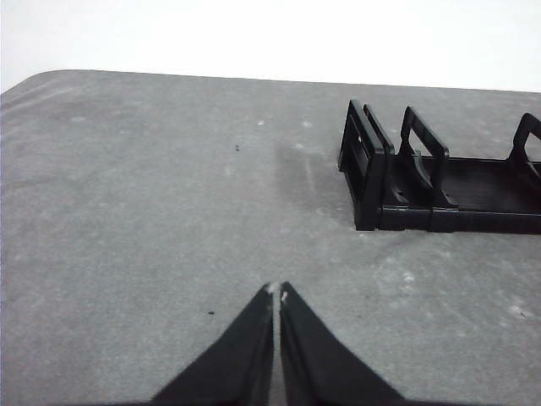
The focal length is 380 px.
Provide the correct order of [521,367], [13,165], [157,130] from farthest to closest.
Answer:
[157,130], [13,165], [521,367]

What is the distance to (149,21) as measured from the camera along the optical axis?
0.648 m

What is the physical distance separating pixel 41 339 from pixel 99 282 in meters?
0.051

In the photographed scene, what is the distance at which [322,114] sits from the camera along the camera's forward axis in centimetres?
57.2

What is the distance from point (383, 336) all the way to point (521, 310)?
10.9 cm

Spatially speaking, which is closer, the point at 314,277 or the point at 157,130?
the point at 314,277

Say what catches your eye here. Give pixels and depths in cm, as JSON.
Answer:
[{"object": "rack", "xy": [423, 178], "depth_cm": 37.5}]

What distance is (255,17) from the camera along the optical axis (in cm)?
64.8

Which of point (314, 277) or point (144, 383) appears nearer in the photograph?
point (144, 383)

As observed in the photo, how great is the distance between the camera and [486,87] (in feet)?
2.373

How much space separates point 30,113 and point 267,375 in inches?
21.55

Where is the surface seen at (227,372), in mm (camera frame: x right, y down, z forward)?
(-10, 33, 75)

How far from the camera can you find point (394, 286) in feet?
0.945

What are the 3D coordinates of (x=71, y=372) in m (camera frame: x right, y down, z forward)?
(-0.116, 0.095, 0.217)

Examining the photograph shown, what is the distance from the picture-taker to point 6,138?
0.450m

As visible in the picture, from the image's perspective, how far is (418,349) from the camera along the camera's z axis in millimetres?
243

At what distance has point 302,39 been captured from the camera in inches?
26.33

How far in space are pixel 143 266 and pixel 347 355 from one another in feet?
0.786
